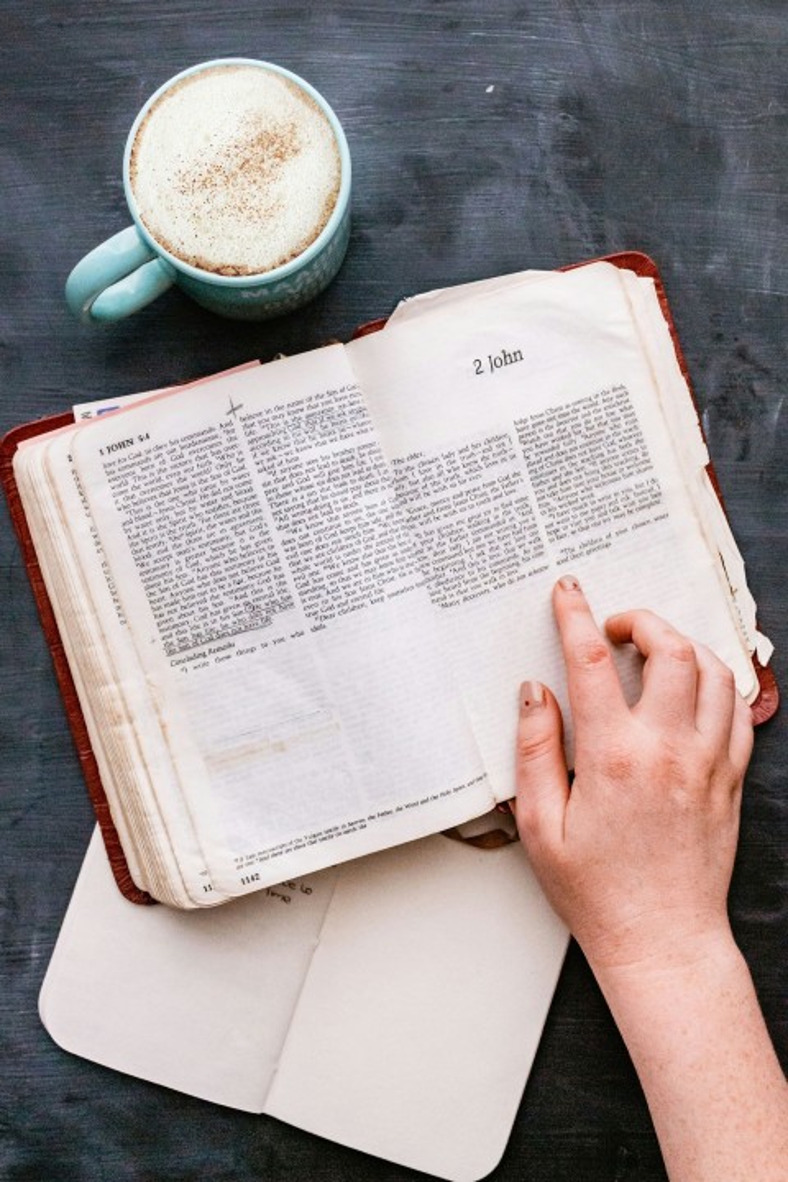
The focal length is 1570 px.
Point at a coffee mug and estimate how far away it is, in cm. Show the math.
Position in the image: (210, 284)
Edges: (76, 314), (348, 153)
Span in pixels = √((348 - 76)² + (314 - 153)²) = 316 px
True span ≈ 12.2 cm
Distance = focal length · true span / span in pixels = 1570 · 12.2 / 316 = 60.6 cm
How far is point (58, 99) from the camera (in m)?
0.671
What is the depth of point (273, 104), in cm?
60.1
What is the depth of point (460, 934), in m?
0.660
